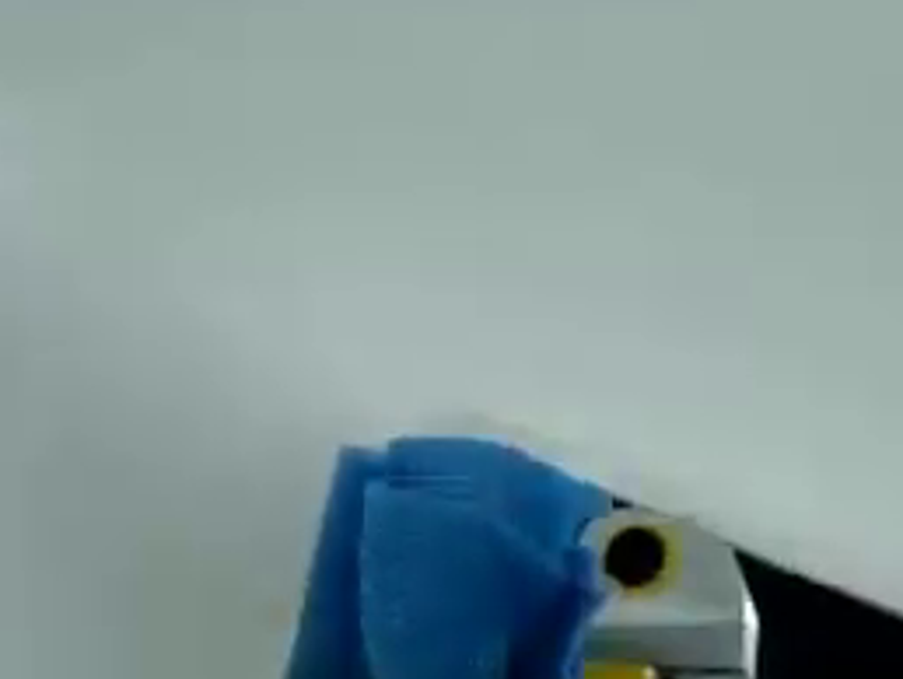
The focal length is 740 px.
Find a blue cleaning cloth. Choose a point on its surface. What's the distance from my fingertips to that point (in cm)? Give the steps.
Where the fingertips would meet: at (470, 667), depth ≈ 12.8 cm
Blue cleaning cloth: at (449, 586), depth ≈ 10.2 cm
Forward = object depth - fingertip depth = 10.2 - 12.8 = -2.6 cm
Right of the fingertips ≈ -0.6 cm
Down from the fingertips ≈ -2.4 cm
Distance = √(forward² + right² + down²) = √((-2.6)² + (-0.6)² + (-2.4)²) = 3.6 cm
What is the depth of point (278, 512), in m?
0.156
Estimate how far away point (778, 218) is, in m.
0.140
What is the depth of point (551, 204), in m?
0.155
